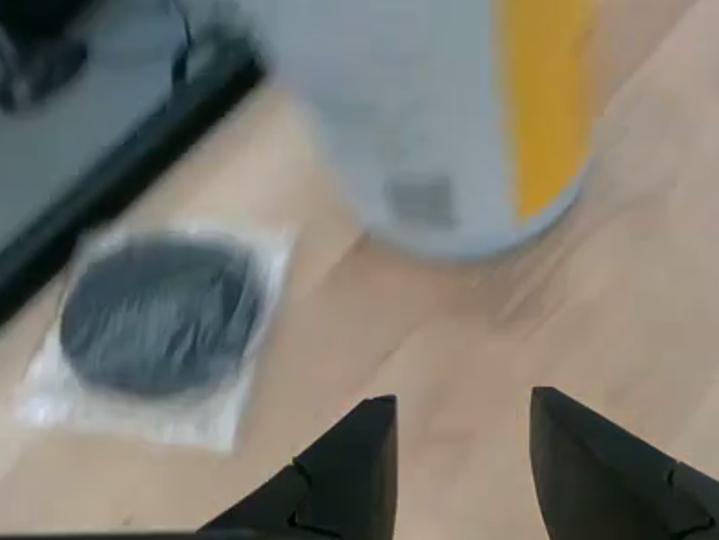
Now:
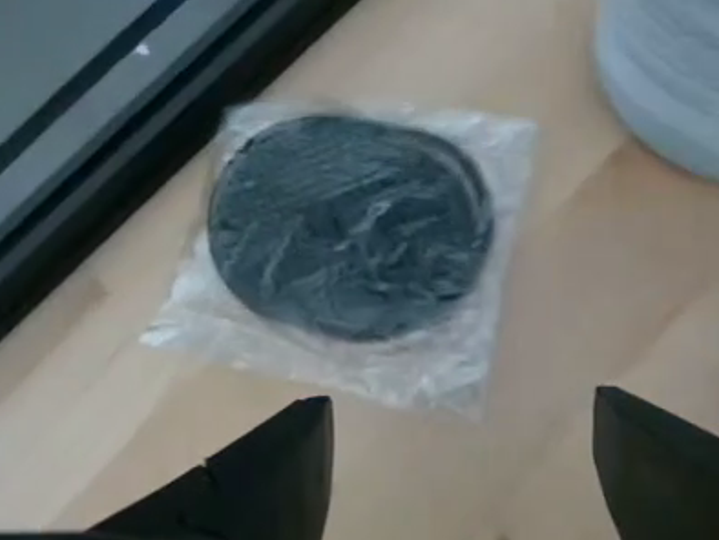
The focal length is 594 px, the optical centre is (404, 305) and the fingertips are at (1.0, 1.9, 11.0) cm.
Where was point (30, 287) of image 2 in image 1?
out of view
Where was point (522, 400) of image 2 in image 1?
[266, 432]
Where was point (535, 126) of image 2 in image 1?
[296, 231]
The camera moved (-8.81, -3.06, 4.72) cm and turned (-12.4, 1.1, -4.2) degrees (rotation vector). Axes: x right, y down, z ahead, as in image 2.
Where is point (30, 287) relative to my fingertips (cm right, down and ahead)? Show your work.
Match in image 1: out of view, so can't triangulate
Depth ≈ 20.4 cm
Right of the camera ≈ -13.0 cm
Down from the camera ≈ -0.6 cm
Offset = (right, down, depth) - fingertips = (-13.0, -0.6, 20.4) - (1.0, 1.9, 11.0) = (-14.0, -2.5, 9.4) cm
If I closed now, would that point be between the fingertips? no
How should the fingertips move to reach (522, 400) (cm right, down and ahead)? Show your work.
Match in image 1: (266, 432)
Lens distortion: small
Without the rotation = (266, 432) rotated by (12.4, -1.1, 4.2) degrees = (253, 291)
Parallax in x = 253 - 522 = -269 px
Pixels from centre = 253 - 404 = -151 px
Depth = (focal length · move right - pixels from centre · move ahead) / parallax = (594 · (-8.81) - (-151) · 4.72) / (-269) = (-5233.14 - (-712.72)) / (-269) = -4520.42 / (-269) = 16.8 cm
Right of the camera = (x - centre x) · depth / focal length = (522 - 404) · 16.8 / 594 = 3.3 cm
Down from the camera = (y - centre y) · depth / focal length = (400 - 305) · 16.8 / 594 = 2.7 cm
Offset = (right, down, depth) - fingertips = (3.3, 2.7, 16.8) - (1.0, 1.9, 11.0) = (2.3, 0.8, 5.8) cm
If I closed now, would that point be between the fingertips? no
